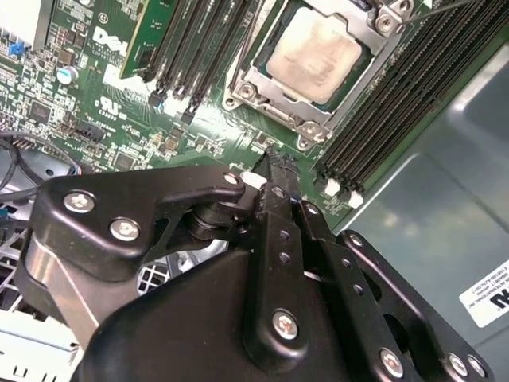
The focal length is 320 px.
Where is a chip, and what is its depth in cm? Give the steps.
Location: (315, 55)
Edges: (282, 36), (346, 76)
Span in the image = √((346 − 282)² + (76 − 36)²) = 75 px
Physical span ≈ 4.3 cm
Distance from the camera = focal length × physical span / span in the image = 320 × 4.3 / 75 = 18.3 cm
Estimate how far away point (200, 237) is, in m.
0.11
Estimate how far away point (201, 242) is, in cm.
10.8
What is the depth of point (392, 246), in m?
0.19
